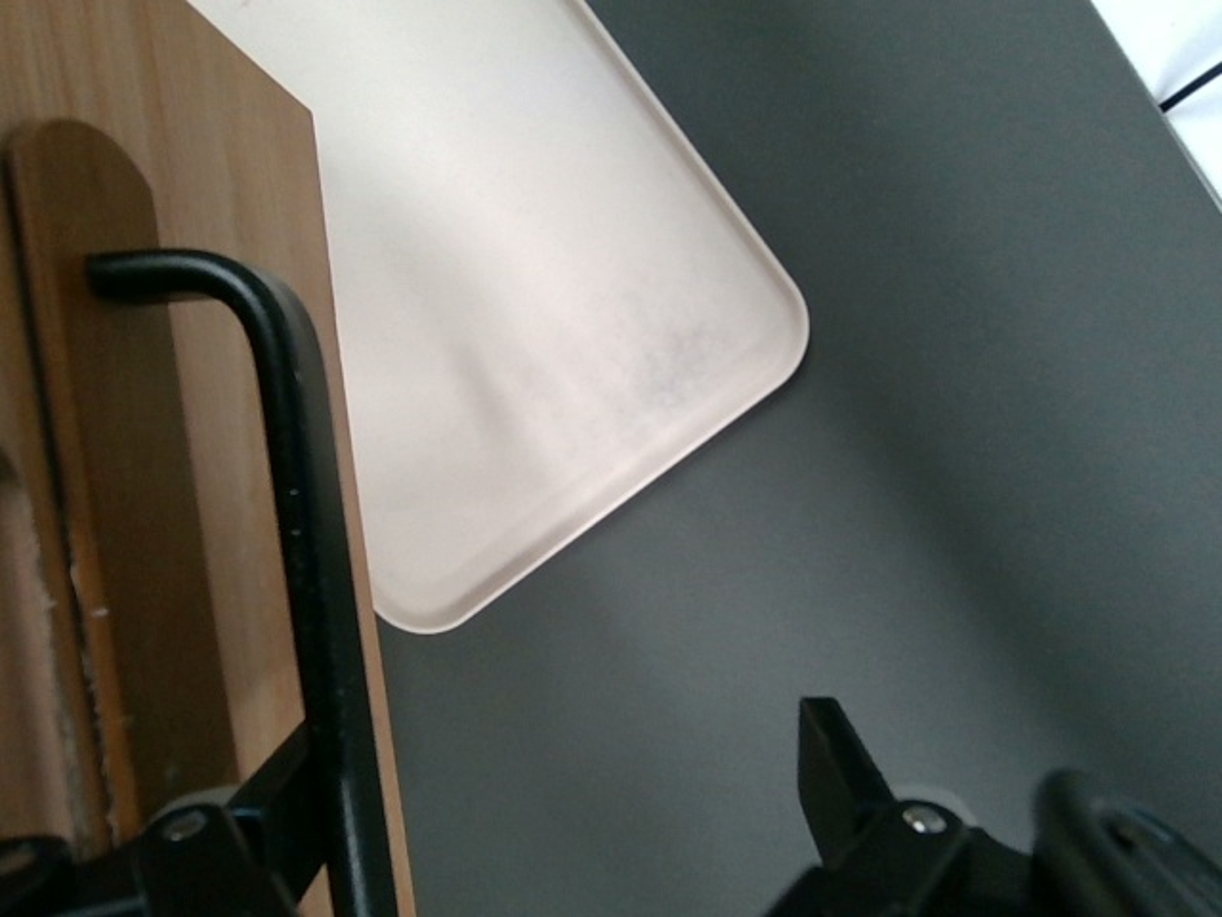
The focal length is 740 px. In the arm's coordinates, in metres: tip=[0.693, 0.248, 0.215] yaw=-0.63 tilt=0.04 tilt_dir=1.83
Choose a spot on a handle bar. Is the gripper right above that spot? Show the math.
Handle bar: pixel (306, 518)
Going straight down, the gripper lands at: (619, 518)
Error right in the image ≈ -0.037 m
Error up in the image ≈ 0.049 m
Image right, in the arm's axes = (cos(yaw), sin(yaw)) = (cos(-0.63), sin(-0.63)) = (0.808, -0.589)
Image up, in the arm's axes = (-sin(yaw), cos(yaw)) = (0.589, 0.808)
Move = error right * image right + error up * image up = -0.037 * (0.808, -0.589) + 0.049 * (0.589, 0.808) = (-0.001, 0.061) m
New position = tip + move = (0.693, 0.248) + (-0.001, 0.061) = (0.692, 0.309) m
Length of the move = sqrt((-0.001)^2 + 0.061^2) = 0.061 m
Lined up (within 0.02 m)? 0.061 >= 0.02, so no
